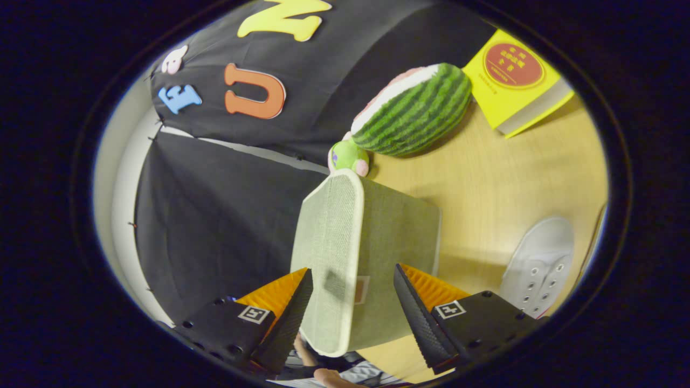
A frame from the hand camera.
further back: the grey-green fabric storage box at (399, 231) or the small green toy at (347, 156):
the small green toy
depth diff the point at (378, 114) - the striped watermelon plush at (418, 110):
3.7 centimeters
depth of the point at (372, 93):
45.0 centimeters
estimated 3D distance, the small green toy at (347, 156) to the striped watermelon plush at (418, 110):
25.6 centimeters
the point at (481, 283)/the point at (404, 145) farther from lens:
the point at (404, 145)
